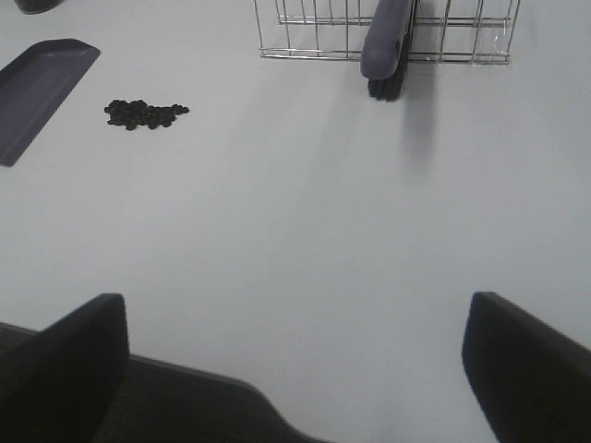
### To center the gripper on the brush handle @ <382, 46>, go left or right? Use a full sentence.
Horizontally, the brush handle @ <382, 46> is offset from the gripper to the right.

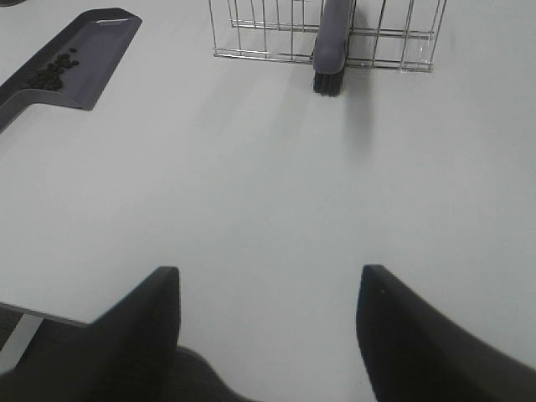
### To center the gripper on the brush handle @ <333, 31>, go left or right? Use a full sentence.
Horizontally, the brush handle @ <333, 31> is offset from the gripper to the right.

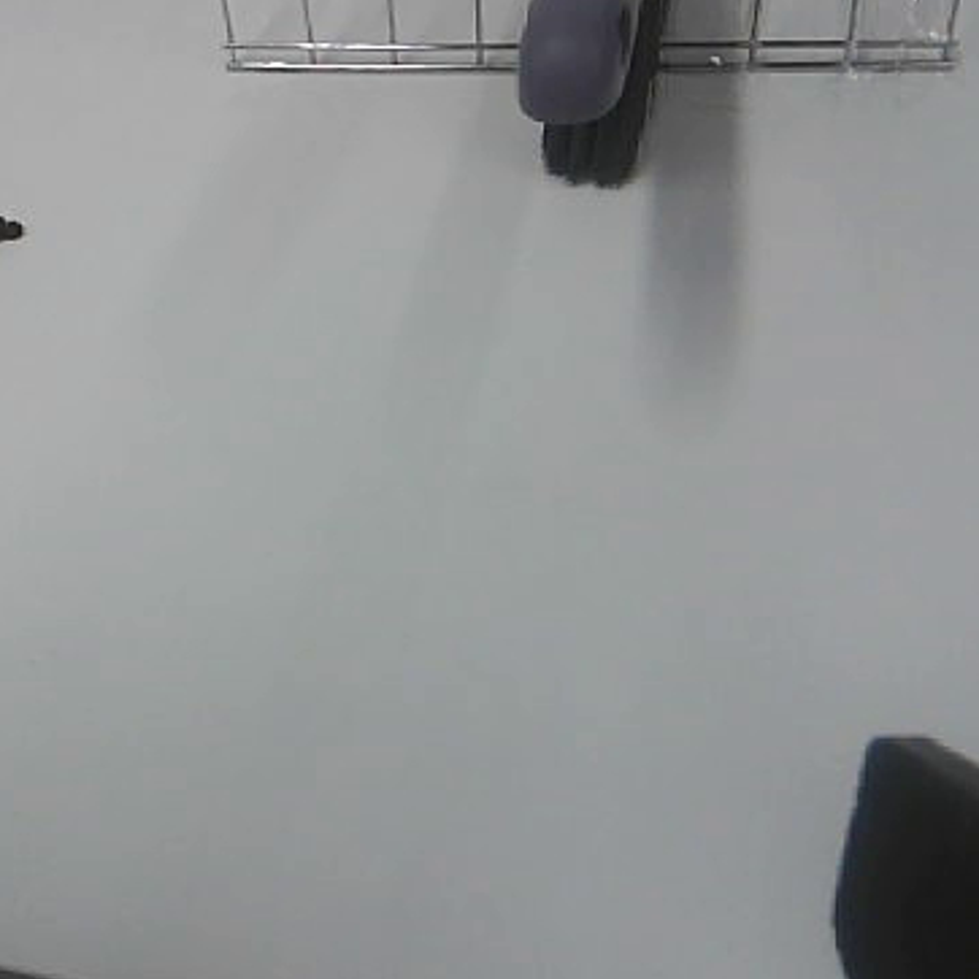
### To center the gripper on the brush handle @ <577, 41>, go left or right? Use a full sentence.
Horizontally, the brush handle @ <577, 41> is offset from the gripper to the right.

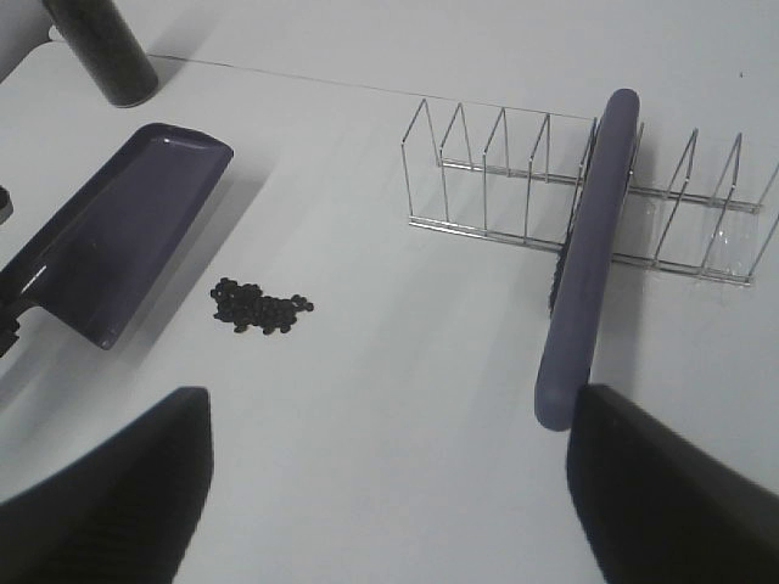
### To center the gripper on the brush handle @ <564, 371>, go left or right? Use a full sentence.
Horizontally, the brush handle @ <564, 371> is offset from the gripper to the right.

